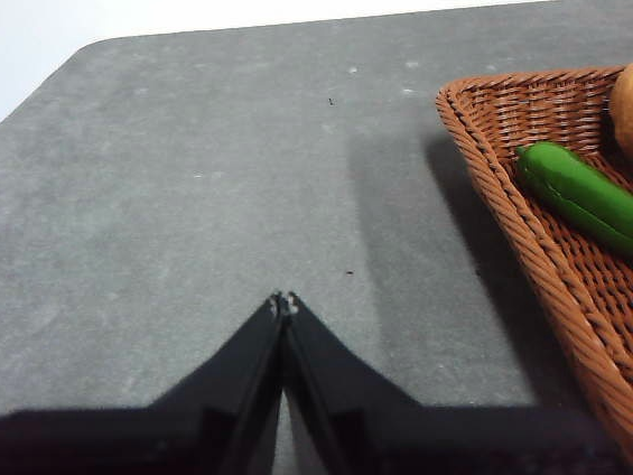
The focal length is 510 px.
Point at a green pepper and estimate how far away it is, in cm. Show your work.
Position in the image: (567, 184)
Endpoints: (564, 218), (597, 171)
Span in pixels = √((597 - 564)² + (218 - 171)²) = 57 px
True span ≈ 3.1 cm
Distance from the camera = focal length × true span / span in pixels = 510 × 3.1 / 57 = 27.7 cm
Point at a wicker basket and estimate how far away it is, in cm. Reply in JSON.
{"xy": [492, 113], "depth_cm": 36.4}
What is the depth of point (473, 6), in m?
0.71
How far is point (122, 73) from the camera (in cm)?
62.8
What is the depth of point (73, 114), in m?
0.53
